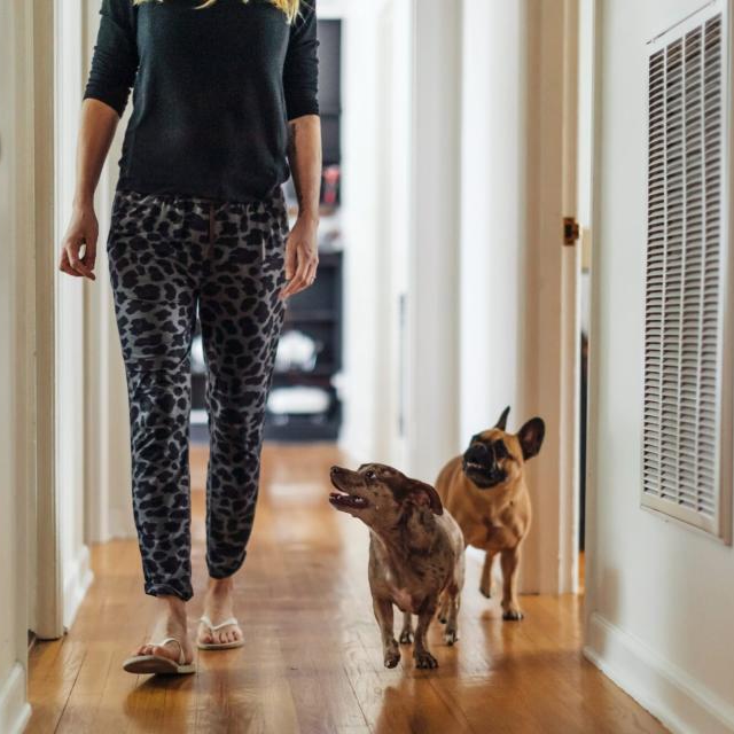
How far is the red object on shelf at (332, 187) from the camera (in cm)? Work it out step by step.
Edges: (332, 164), (329, 206)
True span ≈ 24.4 cm
Span in the image = sqrt((332 - 329)^2 + (206 - 164)^2) = 42 px
Focal length ≈ 1220 px
Distance from the camera = focal length * true span / span in the image = 1220 * 24.4 / 42 = 708.8 cm
